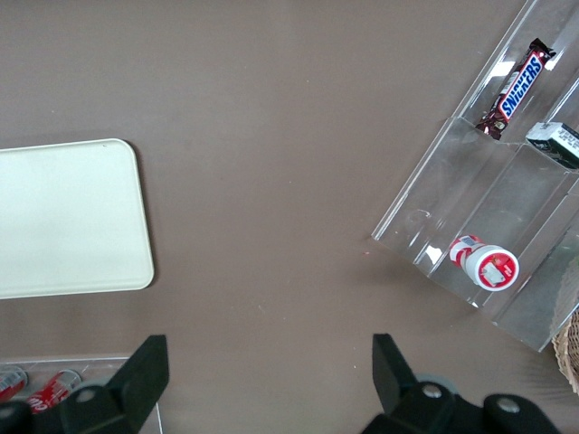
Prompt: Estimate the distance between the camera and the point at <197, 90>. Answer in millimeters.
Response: 574

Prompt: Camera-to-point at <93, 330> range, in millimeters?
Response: 662

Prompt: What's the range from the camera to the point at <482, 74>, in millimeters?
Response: 540

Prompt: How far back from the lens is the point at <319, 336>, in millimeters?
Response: 633

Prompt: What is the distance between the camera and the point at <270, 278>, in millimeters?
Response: 620

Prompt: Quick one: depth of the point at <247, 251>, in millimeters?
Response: 614

